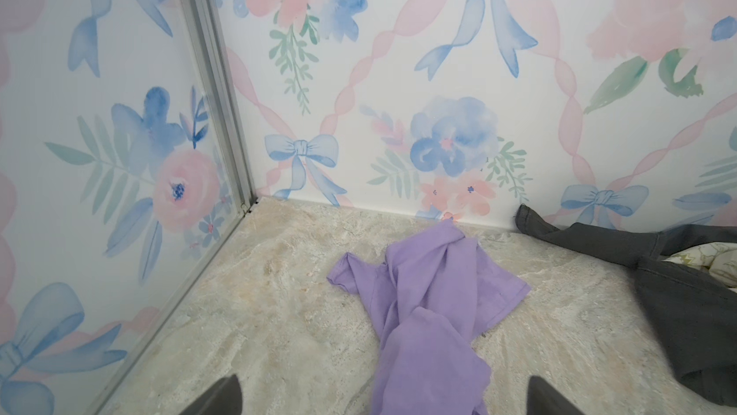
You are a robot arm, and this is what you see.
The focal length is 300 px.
Relative to the camera, the cloth seen at (438, 293) sits at a depth of 38.5 centimetres.
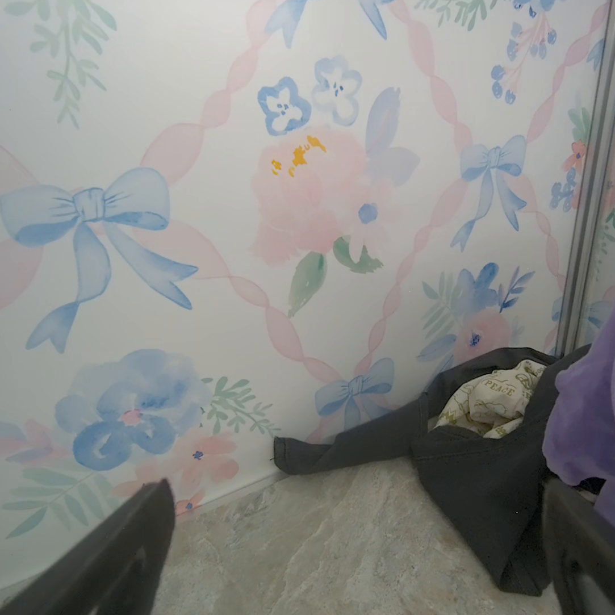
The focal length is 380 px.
Relative to the camera, the black garment seen at (482, 476) sits at a depth of 46.9 centimetres.
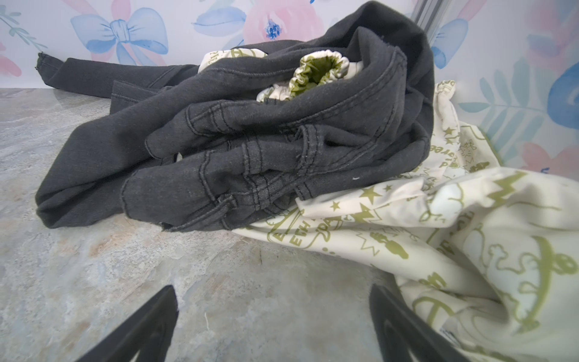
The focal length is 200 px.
Relative to the camera, the black garment seen at (338, 138) sits at a depth of 14.3 centimetres.
